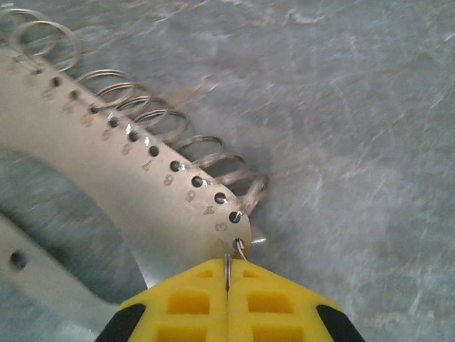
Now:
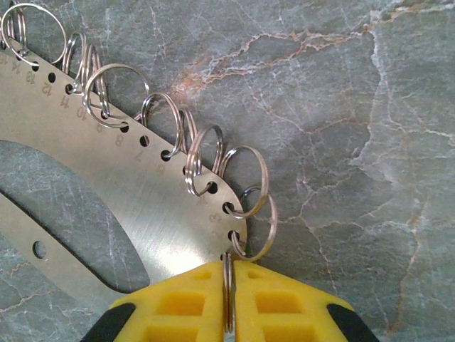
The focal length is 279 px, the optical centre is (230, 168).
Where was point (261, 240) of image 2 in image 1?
moved
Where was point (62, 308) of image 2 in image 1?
out of view
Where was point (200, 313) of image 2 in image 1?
on the gripper
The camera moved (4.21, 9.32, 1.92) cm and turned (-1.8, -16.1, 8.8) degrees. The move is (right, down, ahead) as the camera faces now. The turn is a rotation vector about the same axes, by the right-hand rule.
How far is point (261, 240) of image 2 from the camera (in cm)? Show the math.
Match in image 1: it moved, so can't triangulate
Depth by eye ≈ 9.3 cm
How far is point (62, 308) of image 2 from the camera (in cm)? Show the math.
Match in image 1: out of view, so can't triangulate
Depth by eye ≈ 12.0 cm
